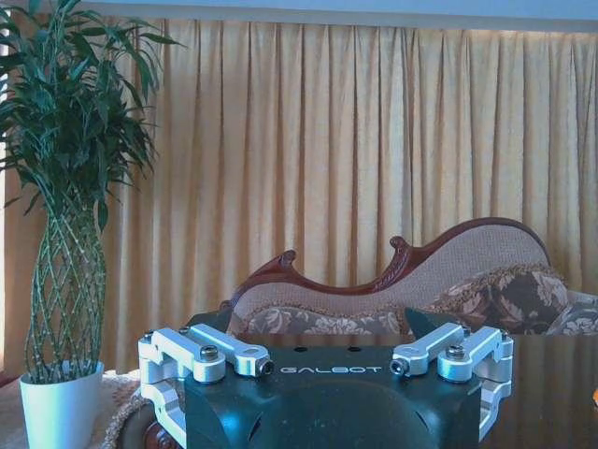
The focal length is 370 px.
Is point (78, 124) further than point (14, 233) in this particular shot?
No

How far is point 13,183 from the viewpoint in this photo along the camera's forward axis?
2267mm

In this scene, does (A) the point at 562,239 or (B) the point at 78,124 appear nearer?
(B) the point at 78,124

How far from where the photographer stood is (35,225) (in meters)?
2.279

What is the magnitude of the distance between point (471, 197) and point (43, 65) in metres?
2.437

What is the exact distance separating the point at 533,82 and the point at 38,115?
286.9 centimetres

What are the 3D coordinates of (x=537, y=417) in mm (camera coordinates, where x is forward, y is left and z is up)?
(389, -253, -201)

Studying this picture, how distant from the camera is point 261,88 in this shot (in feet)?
7.755

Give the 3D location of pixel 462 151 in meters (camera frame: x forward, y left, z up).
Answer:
(2.431, -1.076, 0.522)

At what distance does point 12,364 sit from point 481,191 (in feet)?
10.549

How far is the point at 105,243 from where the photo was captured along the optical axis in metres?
2.237

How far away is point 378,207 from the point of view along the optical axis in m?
2.363

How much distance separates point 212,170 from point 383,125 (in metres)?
1.140

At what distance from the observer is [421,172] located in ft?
7.930

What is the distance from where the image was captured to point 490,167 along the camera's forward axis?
8.021 ft

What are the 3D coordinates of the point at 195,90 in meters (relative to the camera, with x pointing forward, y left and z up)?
(2.338, 0.676, 0.892)

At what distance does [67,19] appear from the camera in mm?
1669

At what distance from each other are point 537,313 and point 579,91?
1.808m

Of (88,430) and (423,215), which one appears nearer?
(88,430)

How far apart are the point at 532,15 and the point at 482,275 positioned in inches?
67.60

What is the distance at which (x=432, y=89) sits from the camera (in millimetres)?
2429
